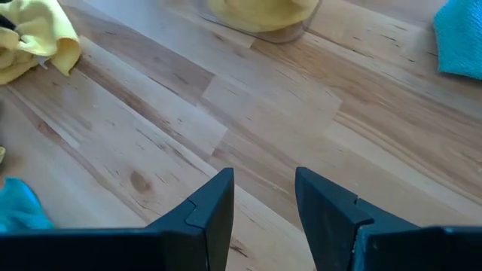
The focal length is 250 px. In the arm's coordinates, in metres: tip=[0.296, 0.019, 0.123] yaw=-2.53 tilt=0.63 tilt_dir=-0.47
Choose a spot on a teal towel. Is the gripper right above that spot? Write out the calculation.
Teal towel: pixel (457, 21)
Going straight down, the gripper lands at: (302, 181)
Error right in the image ~ 0.132 m
Error up in the image ~ 0.129 m
Image right, in the arm's axes = (cos(yaw), sin(yaw)) = (cos(-2.53), sin(-2.53)) = (-0.819, -0.574)
Image up, in the arm's axes = (-sin(yaw), cos(yaw)) = (0.574, -0.819)
Move = error right * image right + error up * image up = 0.132 * (-0.819, -0.574) + 0.129 * (0.574, -0.819) = (-0.034, -0.181) m
Target = tip + move = (0.296, 0.019) + (-0.034, -0.181) = (0.262, -0.162) m
Distance to move = sqrt((-0.034)**2 + (-0.181)**2) = 0.184 m
Lined up (within 0.02 m)? 0.184 >= 0.02, so no
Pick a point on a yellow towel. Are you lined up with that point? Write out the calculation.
Yellow towel: pixel (44, 37)
Going straight down, the gripper lands at: (302, 181)
Error right in the image ~ -0.356 m
Error up in the image ~ 0.206 m
Image right, in the arm's axes = (cos(yaw), sin(yaw)) = (cos(-2.53), sin(-2.53)) = (-0.819, -0.574)
Image up, in the arm's axes = (-sin(yaw), cos(yaw)) = (0.574, -0.819)
Move = error right * image right + error up * image up = -0.356 * (-0.819, -0.574) + 0.206 * (0.574, -0.819) = (0.410, 0.036) m
Target = tip + move = (0.296, 0.019) + (0.410, 0.036) = (0.706, 0.055) m
Distance to move = sqrt(0.410**2 + 0.036**2) = 0.412 m
Lined up (within 0.02 m)? 0.412 >= 0.02, so no
